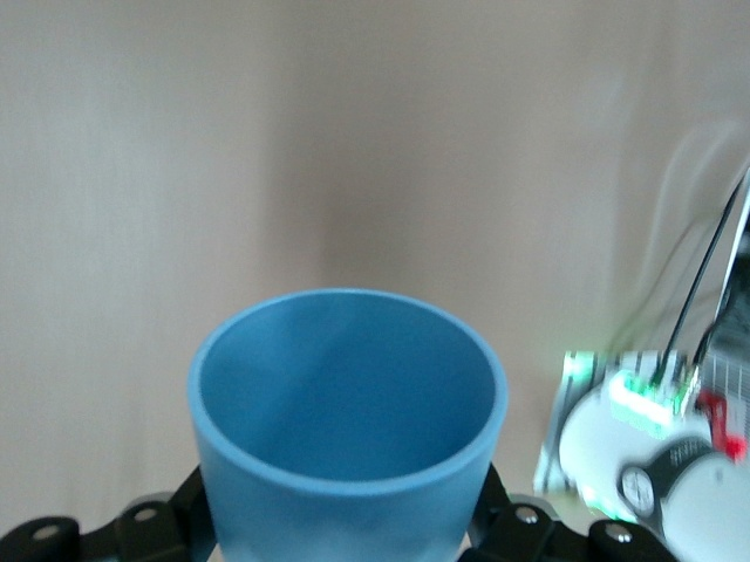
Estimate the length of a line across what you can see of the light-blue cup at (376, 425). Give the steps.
Real size ≈ 8.9 cm
Edges: (193, 425), (500, 425)
Apparent size = 500 - 193 = 307 px
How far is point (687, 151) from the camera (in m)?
0.549
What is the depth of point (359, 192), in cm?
42.6
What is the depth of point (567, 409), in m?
0.576
